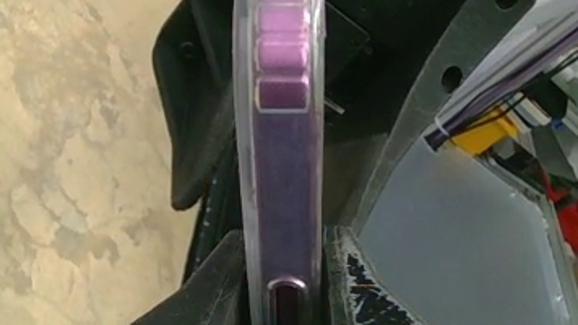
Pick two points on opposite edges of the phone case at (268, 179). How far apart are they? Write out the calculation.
Actual size: about 1.1 cm
Edge pixels: (241, 179), (320, 179)
Size in the image = 320 - 241 = 79 px
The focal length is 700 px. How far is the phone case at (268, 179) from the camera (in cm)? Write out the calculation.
Depth = focal length * actual size / size in the image = 700 * 1.1 / 79 = 9.7 cm
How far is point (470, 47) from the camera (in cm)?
23.5
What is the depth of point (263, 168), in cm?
9.5
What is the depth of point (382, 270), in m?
0.686
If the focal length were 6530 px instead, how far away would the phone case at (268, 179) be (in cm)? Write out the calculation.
Depth = focal length * actual size / size in the image = 6530 * 1.1 / 79 = 90.9 cm
